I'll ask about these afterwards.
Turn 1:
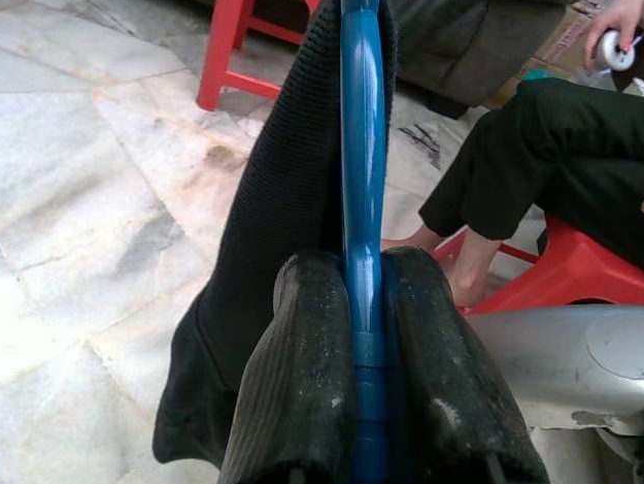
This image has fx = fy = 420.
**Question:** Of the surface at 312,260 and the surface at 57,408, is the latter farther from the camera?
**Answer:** yes

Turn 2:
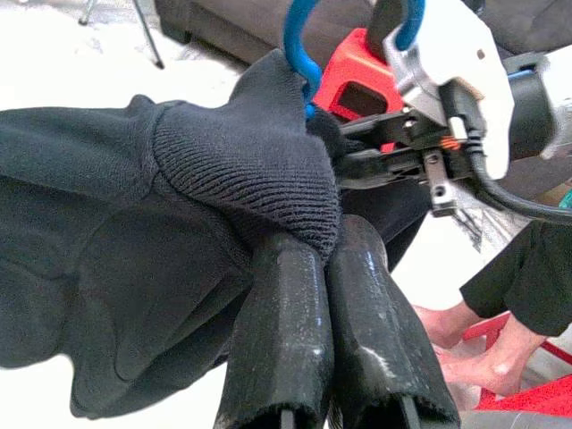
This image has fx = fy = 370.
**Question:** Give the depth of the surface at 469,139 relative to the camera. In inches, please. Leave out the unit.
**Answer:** 6.2

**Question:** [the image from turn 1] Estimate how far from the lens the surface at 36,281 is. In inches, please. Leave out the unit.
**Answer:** 31.5

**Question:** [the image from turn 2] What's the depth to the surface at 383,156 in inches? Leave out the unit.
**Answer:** 7.9

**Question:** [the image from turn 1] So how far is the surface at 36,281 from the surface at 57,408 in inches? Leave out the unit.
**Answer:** 9.8

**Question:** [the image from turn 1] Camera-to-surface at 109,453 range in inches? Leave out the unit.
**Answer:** 27.2

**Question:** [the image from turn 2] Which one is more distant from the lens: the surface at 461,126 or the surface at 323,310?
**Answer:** surface at 461,126

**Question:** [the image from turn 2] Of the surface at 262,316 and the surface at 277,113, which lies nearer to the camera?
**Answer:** surface at 262,316

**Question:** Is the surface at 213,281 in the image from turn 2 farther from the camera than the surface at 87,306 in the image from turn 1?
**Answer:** no

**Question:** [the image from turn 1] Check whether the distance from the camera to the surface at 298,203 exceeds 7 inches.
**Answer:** no

